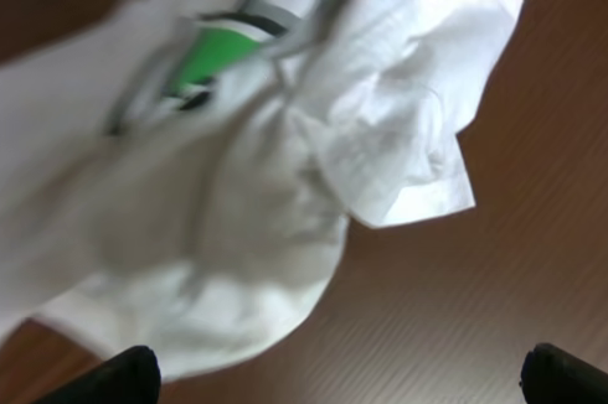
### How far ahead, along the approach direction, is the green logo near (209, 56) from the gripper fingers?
5.2 inches.

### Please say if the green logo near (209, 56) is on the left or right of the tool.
Left.

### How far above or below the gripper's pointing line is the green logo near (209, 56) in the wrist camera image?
2.4 inches up.

